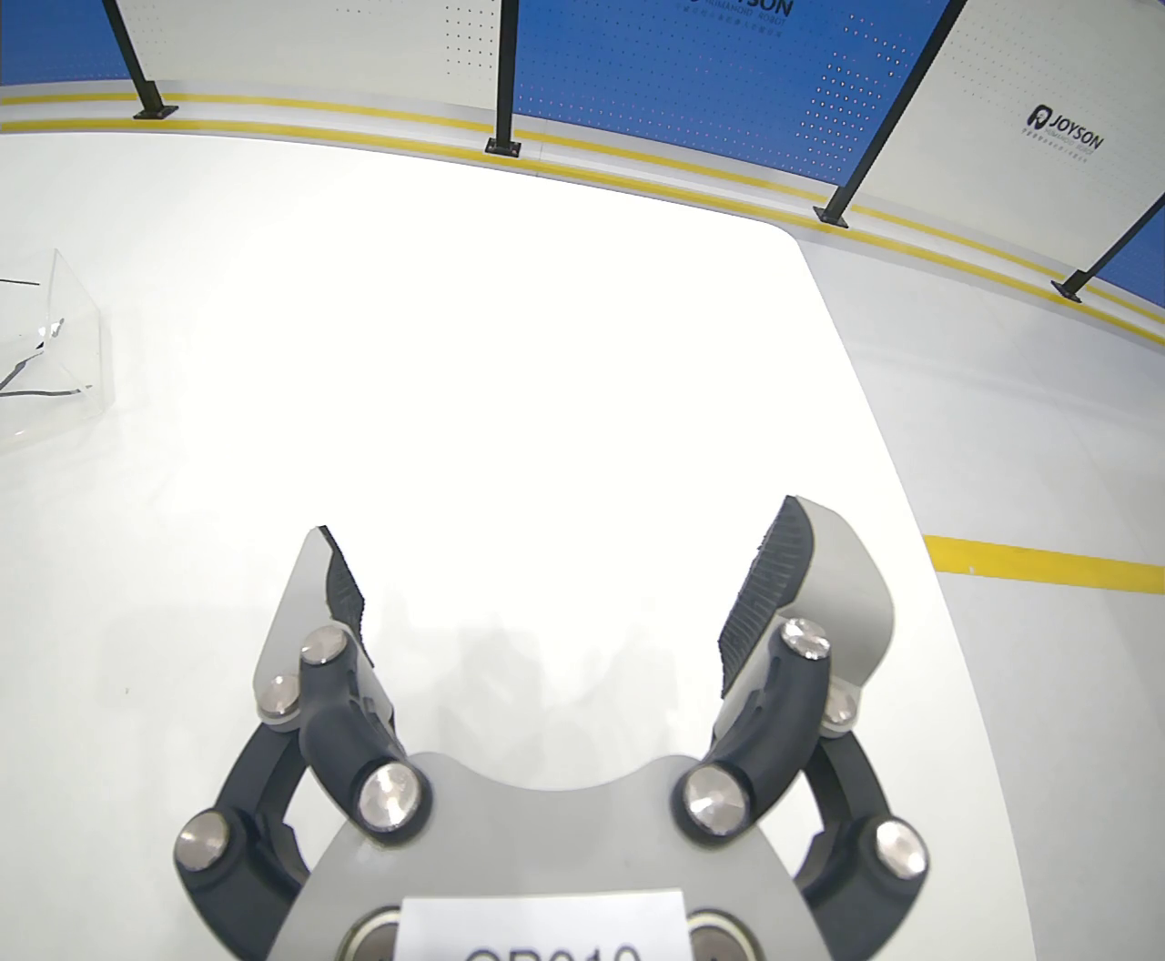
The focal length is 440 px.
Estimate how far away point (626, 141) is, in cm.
148.7
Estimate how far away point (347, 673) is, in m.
0.083
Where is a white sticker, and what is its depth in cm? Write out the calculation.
Pixel: (543, 924)
Opposite edges: (398, 925), (687, 925)
Size in pixels = 687 - 398 = 289 px
Real size ≈ 3.3 cm
Depth = focal length * real size / size in pixels = 440 * 3.3 / 289 = 5.0 cm
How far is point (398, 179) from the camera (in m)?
0.394
